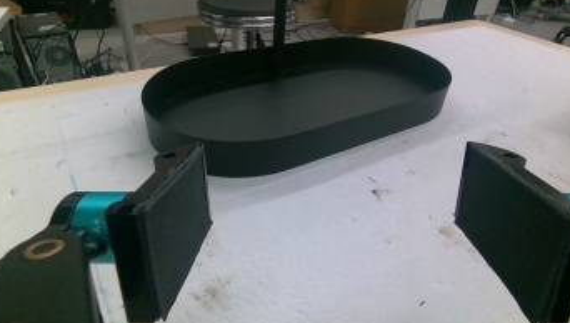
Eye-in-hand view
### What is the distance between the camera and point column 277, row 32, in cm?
I'd estimate 36.0 cm.

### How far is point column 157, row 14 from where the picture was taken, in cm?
The depth is 172.3 cm.

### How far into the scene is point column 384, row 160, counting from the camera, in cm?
Looks like 27.9 cm.

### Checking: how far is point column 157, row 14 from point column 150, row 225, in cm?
My estimate is 188.4 cm.

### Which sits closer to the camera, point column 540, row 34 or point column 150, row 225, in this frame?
Point column 150, row 225 is nearer the lens.

